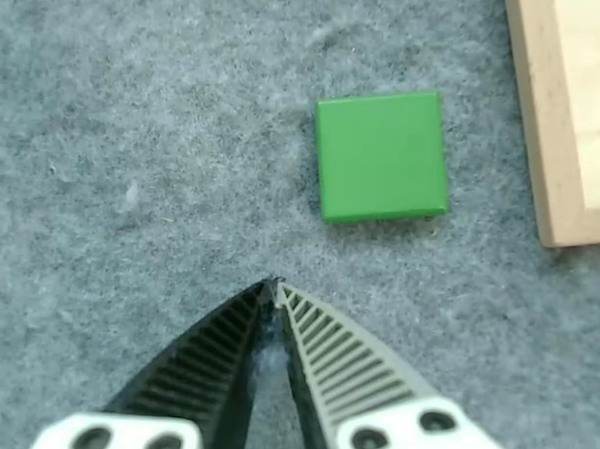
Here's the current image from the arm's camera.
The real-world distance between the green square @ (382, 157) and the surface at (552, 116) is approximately 5 cm.
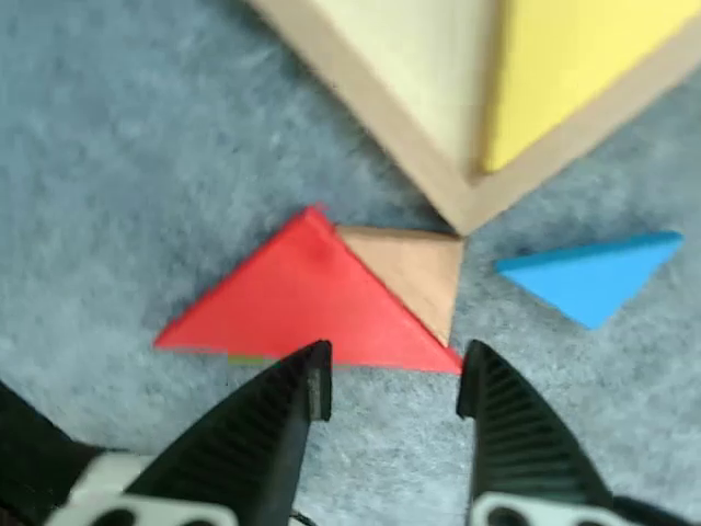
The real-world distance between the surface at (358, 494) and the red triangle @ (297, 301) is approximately 9 cm.
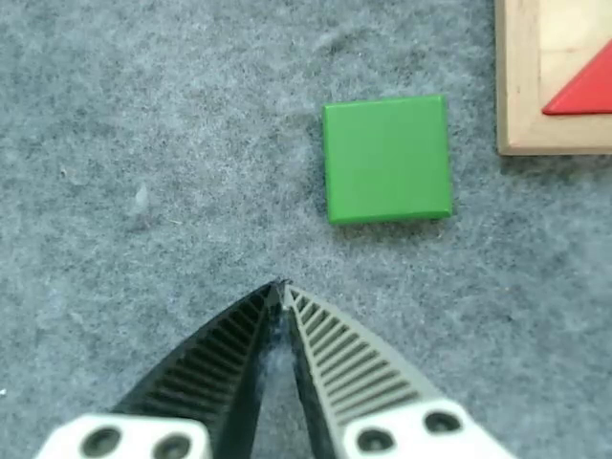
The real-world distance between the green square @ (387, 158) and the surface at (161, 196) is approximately 7 cm.
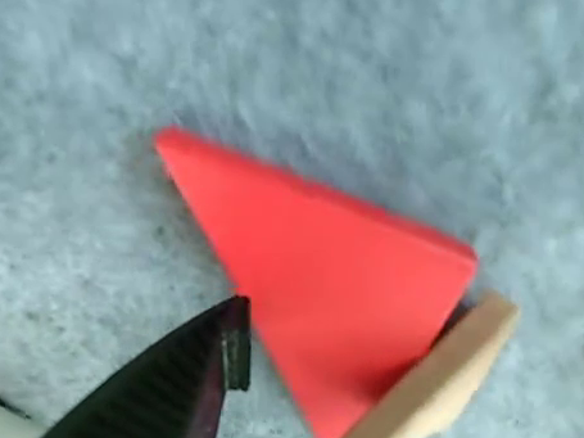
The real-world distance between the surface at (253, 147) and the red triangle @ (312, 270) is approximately 3 cm.
